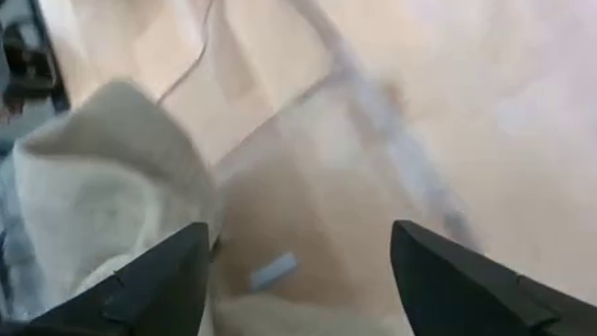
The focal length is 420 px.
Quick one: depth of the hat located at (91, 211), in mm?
Close to 187 mm.
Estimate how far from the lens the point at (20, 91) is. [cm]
Around 35.5 cm.
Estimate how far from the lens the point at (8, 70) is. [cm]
Estimated at 34.6 cm.
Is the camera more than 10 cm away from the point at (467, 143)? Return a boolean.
true
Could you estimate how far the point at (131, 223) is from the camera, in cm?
Close to 19.0 cm.
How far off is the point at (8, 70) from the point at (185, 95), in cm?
That's roughly 17.6 cm.
